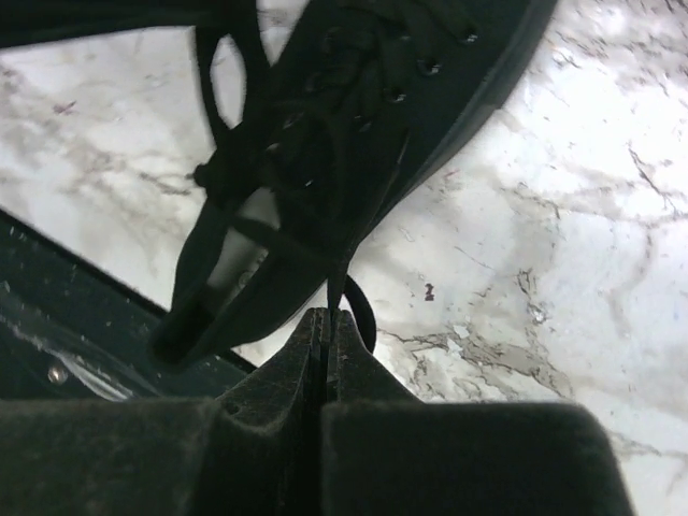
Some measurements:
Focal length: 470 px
The spot at 502,72 sits 0.18 meters from the camera.
The z-distance from the camera to the spot at 607,98 is 0.20 meters.
The spot at 432,327 is at a depth of 0.24 meters.
distance from the spot at 502,72 to the spot at 108,172 is roughly 0.21 meters
The camera is separated from the spot at 216,268 by 0.20 meters.
The spot at 593,339 lies at roughly 0.23 meters from the camera.
The distance separating the spot at 607,98 and the spot at 461,264 is roughly 0.10 meters.
As far as I can tell, the spot at 461,264 is 0.23 meters from the camera.
